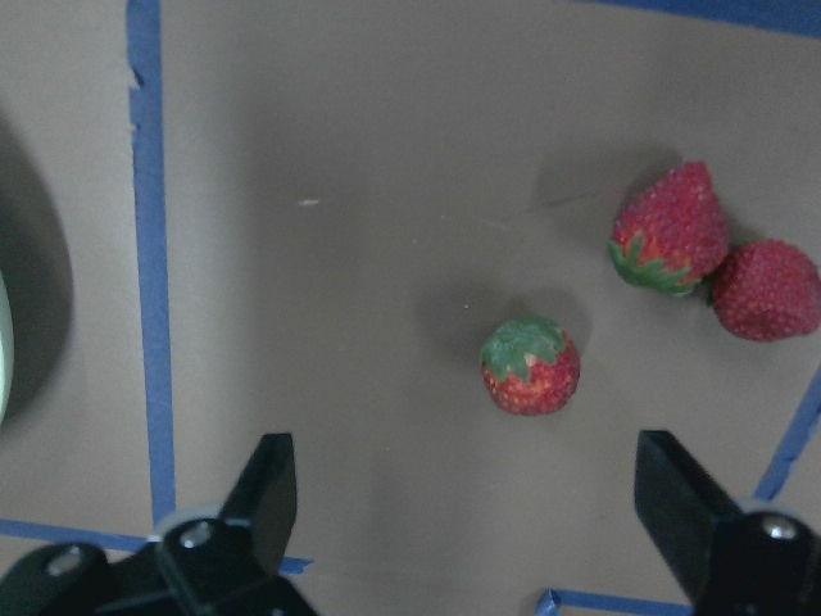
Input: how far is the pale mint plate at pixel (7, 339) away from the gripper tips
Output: 5.7 in
